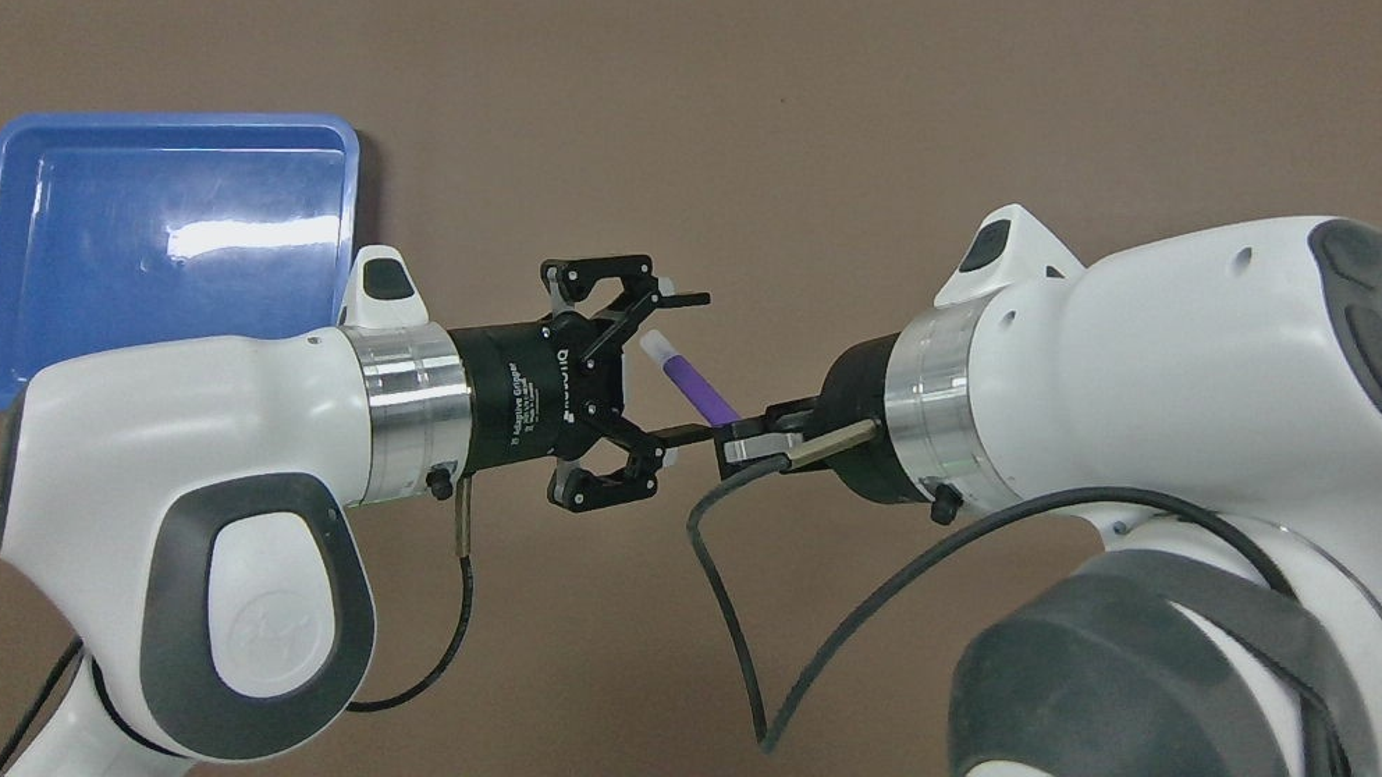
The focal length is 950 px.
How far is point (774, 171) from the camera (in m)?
0.897
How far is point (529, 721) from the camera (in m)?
0.822
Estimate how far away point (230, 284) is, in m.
0.865
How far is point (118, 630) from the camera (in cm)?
36.6
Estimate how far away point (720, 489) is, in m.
0.855
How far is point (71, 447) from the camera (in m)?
0.365
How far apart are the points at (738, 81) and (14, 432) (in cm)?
65.5
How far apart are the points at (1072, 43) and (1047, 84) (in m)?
0.047
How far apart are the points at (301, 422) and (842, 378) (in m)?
0.238
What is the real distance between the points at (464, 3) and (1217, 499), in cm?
84.0
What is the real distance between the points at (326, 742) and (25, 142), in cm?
60.9
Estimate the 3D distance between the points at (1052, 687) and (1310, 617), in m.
0.078
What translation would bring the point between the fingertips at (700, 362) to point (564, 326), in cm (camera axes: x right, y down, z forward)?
-7.0, -2.7, -7.6
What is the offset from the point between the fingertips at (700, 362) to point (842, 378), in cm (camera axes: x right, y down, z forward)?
7.8, -1.1, -19.1
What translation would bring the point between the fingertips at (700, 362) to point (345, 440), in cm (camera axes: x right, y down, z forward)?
-14.3, 1.8, -18.3
